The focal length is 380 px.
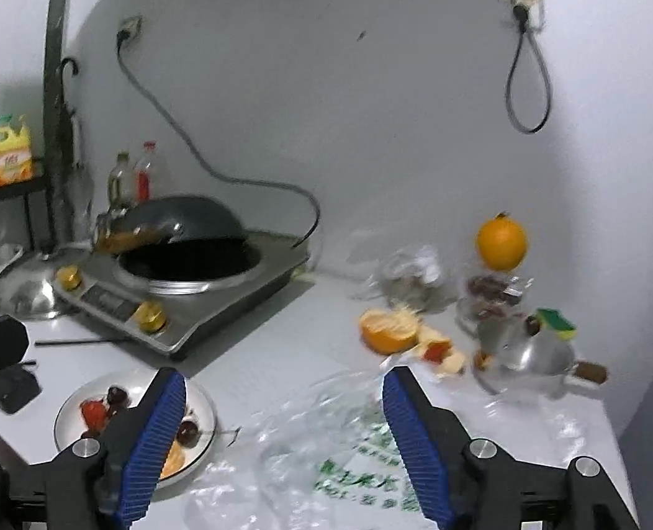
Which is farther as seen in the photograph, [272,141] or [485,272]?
[272,141]

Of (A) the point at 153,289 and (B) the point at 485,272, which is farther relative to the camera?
(B) the point at 485,272

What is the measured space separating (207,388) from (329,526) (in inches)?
9.83

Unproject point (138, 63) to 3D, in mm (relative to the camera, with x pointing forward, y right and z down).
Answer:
(878, -514, -578)

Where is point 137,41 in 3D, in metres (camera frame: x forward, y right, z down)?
(0.858, -0.519, -0.648)

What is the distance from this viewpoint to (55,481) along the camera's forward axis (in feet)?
0.182

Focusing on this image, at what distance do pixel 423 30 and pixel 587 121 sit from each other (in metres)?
0.384

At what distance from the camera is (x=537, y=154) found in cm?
66.5

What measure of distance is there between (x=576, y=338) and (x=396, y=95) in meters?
0.665

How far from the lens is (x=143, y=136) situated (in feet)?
3.079

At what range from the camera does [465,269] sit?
68.8cm

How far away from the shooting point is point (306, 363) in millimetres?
551

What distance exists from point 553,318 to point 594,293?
0.129m

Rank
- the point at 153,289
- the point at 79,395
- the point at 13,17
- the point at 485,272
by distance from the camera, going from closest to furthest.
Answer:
1. the point at 79,395
2. the point at 153,289
3. the point at 485,272
4. the point at 13,17

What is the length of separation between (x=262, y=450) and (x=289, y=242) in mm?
574

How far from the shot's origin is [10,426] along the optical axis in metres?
0.316

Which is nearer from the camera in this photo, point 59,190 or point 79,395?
point 79,395

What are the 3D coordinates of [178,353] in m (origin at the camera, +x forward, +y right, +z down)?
(0.505, -0.209, 0.126)

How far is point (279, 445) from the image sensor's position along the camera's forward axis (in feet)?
1.204

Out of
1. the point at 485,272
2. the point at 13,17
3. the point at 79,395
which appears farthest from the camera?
the point at 13,17

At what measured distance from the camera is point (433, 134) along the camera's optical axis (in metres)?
0.724

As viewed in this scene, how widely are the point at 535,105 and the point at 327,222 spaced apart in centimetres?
52.3

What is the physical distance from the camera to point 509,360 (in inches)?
19.71
